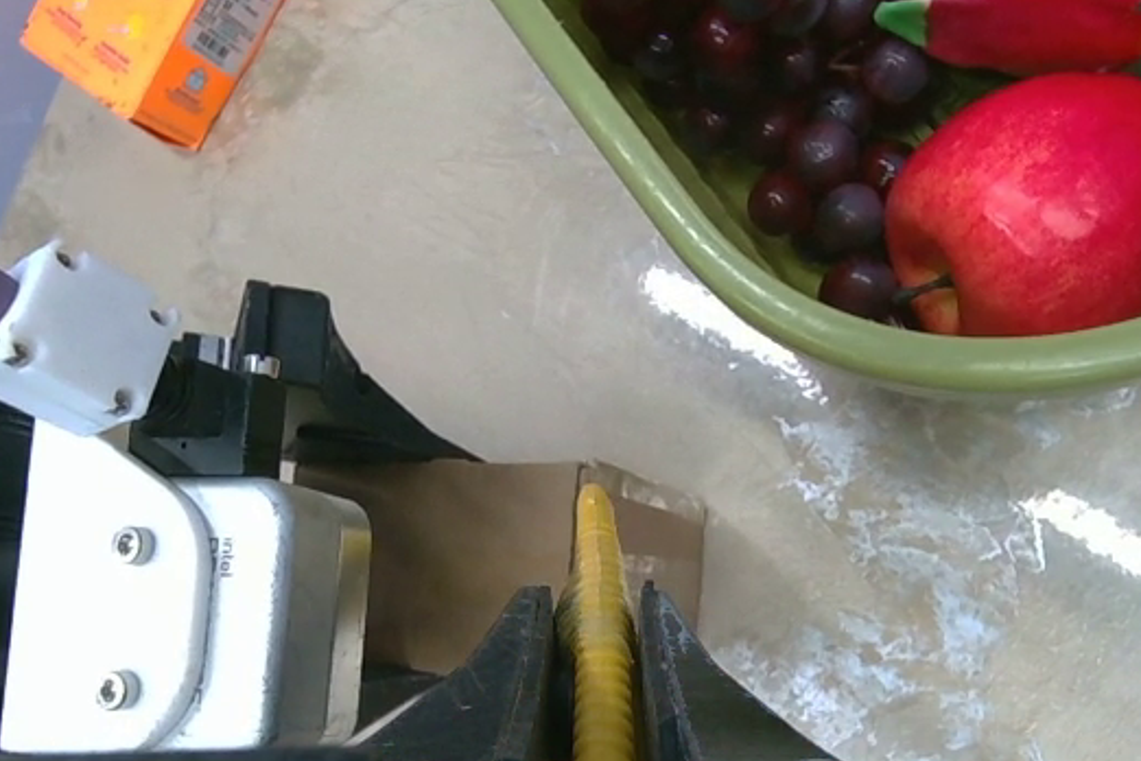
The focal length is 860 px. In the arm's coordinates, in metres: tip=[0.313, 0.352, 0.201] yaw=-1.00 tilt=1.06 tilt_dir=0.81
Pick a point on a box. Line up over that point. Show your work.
Box: pixel (158, 42)
Spot straight below the gripper: (597, 608)
Gap right in the picture ≈ -0.286 m
Gap up in the picture ≈ 0.271 m
Picture right, in the arm's axes = (cos(yaw), sin(yaw)) = (cos(-1.00), sin(-1.00)) = (0.540, -0.841)
Picture up, in the arm's axes = (-sin(yaw), cos(yaw)) = (0.841, 0.540)
Move = gap right × picture right + gap up × picture up = -0.286 × (0.540, -0.841) + 0.271 × (0.841, 0.540) = (0.073, 0.387) m
Goal = tip + move = (0.313, 0.352) + (0.073, 0.387) = (0.386, 0.739) m
Distance to move = √(0.073² + 0.387²) = 0.394 m
Lined up before moving (within 0.02 m)? 0.394 ≥ 0.02, so no
